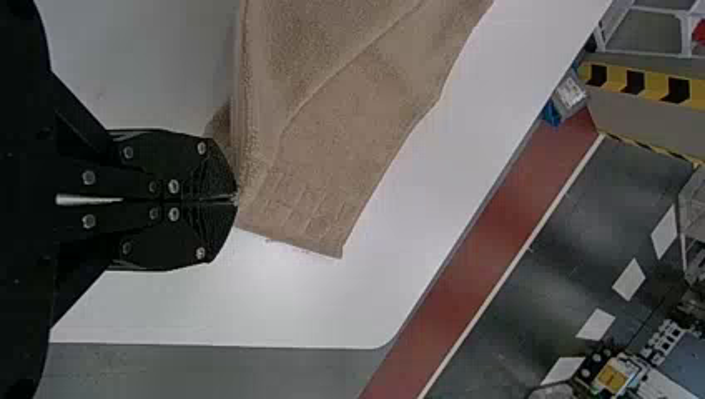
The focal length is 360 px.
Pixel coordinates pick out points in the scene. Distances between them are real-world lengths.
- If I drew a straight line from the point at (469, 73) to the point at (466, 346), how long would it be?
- My estimate is 310.9 cm.
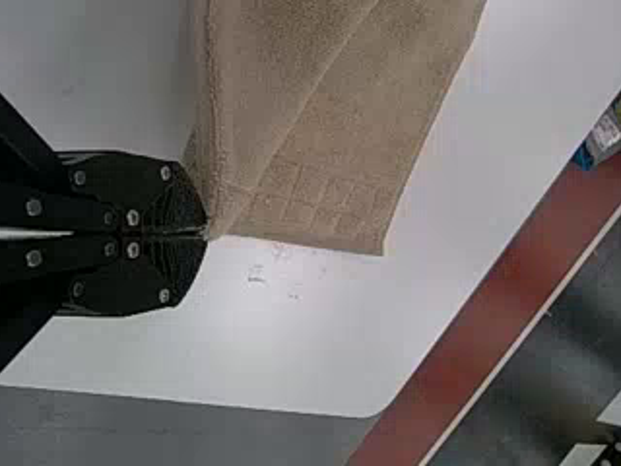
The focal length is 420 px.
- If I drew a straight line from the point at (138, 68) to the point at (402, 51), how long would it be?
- My estimate is 19.1 cm.
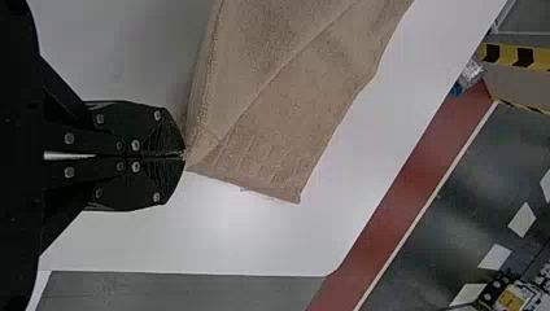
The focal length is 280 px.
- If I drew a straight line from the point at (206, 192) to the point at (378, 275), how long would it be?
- My estimate is 296.7 cm.
